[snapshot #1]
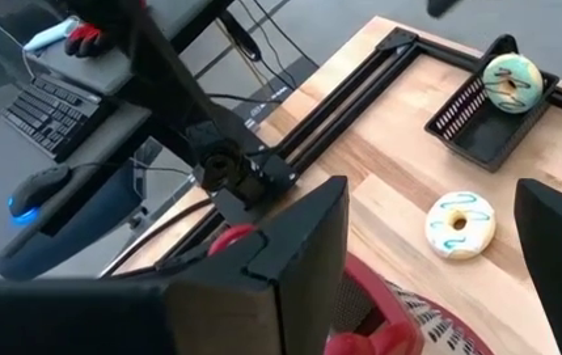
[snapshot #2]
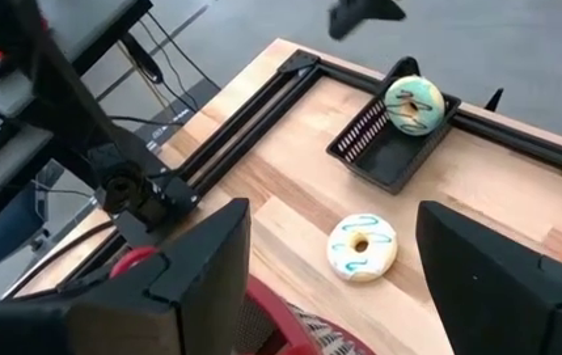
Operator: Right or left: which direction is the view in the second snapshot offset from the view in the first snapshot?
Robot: right
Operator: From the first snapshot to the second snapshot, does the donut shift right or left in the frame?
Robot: left
